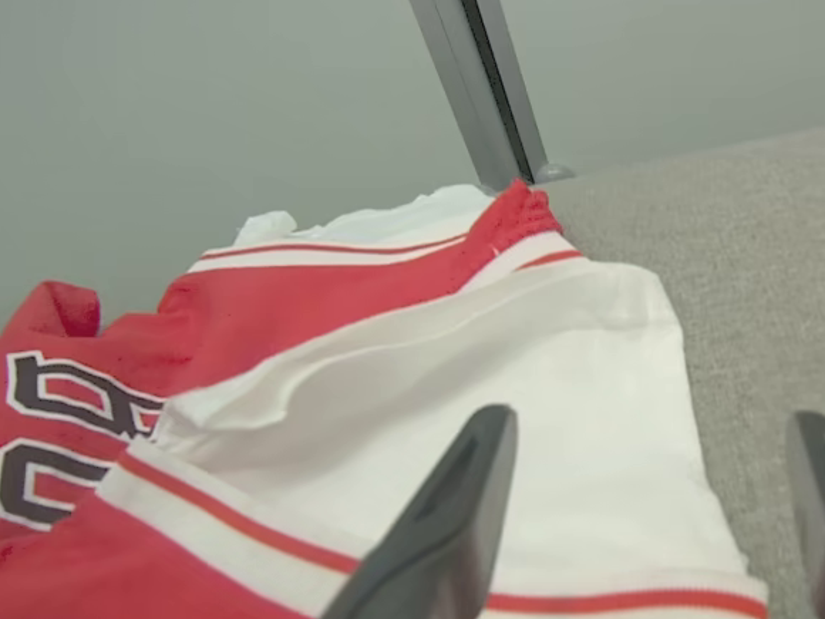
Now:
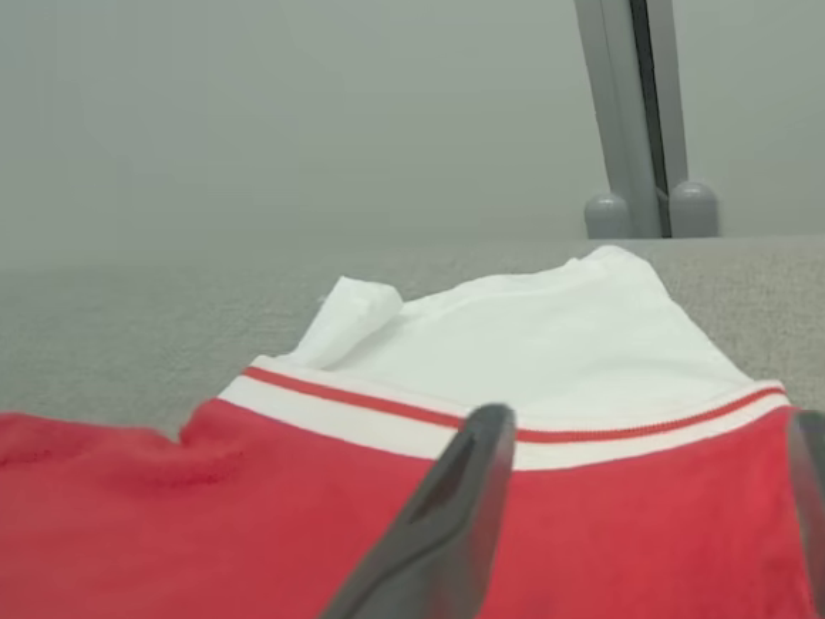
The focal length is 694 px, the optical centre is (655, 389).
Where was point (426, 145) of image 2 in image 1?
[307, 170]
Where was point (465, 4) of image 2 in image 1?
[322, 38]
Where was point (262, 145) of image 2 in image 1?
[152, 195]
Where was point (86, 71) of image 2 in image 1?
out of view
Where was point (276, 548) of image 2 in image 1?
hidden
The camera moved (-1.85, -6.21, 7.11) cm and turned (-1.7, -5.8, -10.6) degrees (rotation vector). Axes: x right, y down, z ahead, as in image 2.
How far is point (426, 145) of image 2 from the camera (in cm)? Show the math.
Same point in image 1: (307, 170)
Lens distortion: small
With the camera's turn undone = (307, 170) rotated by (1.7, 5.8, 10.6) degrees = (433, 104)
Shift in y = 104 - 145 = -41 px
Pixels from centre = 104 - 389 = -285 px
Depth = (focal length · move down - pixels from centre · move ahead) / shift = (694 · (-6.21) - (-285) · 7.11) / (-41) = (-4309.74 - (-2026.35)) / (-41) = -2283.39 / (-41) = 55.7 cm
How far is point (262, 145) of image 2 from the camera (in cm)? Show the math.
Same point in image 1: (152, 195)
Lens distortion: too large to triangulate
Estimated depth ≈ 57.0 cm
